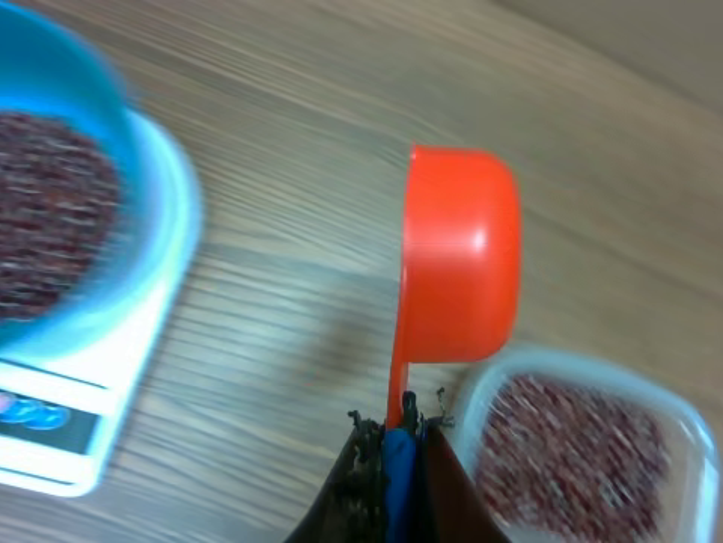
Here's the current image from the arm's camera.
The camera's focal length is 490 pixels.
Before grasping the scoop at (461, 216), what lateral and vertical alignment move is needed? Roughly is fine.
1 cm to the right; 3 cm up.
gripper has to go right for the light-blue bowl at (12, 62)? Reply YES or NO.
NO.
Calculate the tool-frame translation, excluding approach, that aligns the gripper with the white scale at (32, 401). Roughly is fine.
21 cm to the left; 11 cm down.
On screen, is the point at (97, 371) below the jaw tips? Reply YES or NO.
NO.
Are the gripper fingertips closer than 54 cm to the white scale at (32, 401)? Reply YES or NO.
YES.
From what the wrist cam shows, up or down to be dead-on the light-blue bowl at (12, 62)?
Up.
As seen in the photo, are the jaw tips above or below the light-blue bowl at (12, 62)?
Below.
